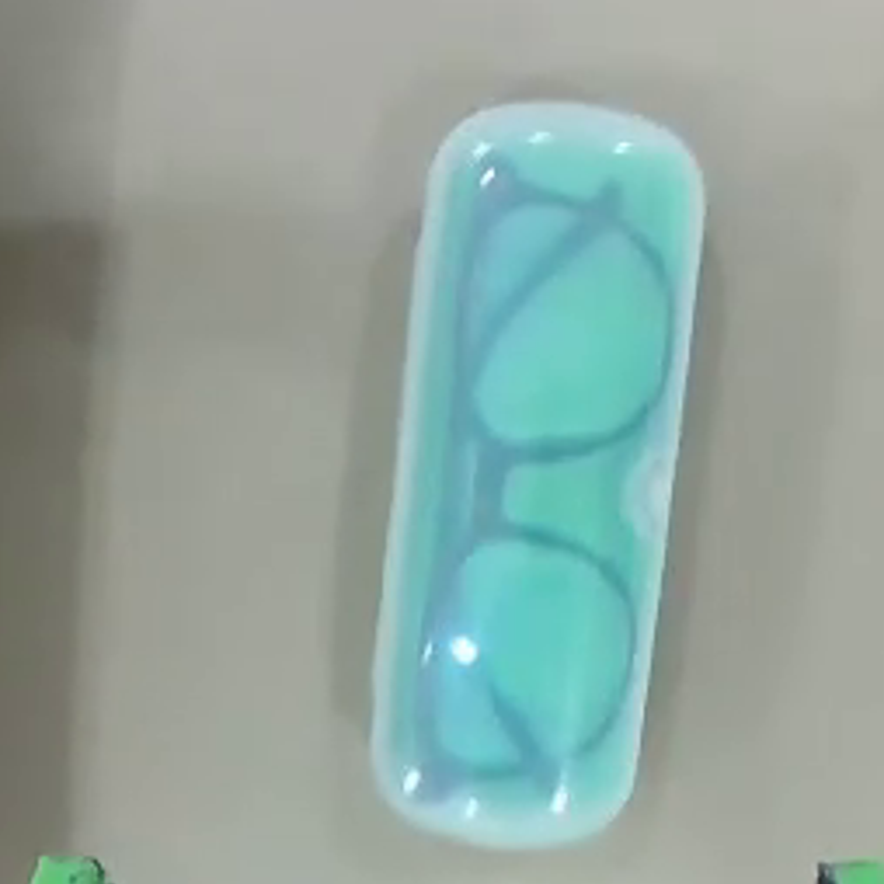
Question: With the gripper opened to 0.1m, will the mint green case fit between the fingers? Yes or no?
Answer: Yes.

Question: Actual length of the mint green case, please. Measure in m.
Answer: The real-world length of the mint green case comes to approximately 0.169m.

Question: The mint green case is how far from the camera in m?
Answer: The range from the camera to the mint green case is 0.264m.

